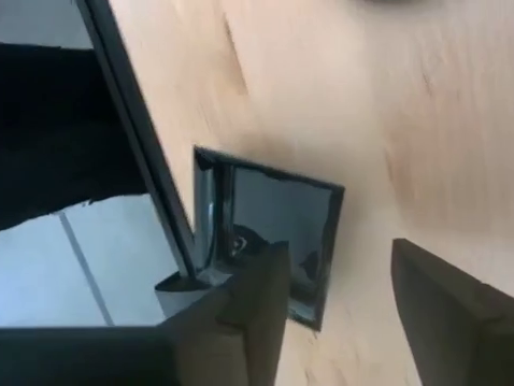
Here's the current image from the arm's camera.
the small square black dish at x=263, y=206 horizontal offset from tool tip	Left 3 centimeters.
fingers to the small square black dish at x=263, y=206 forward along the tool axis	3 centimeters.
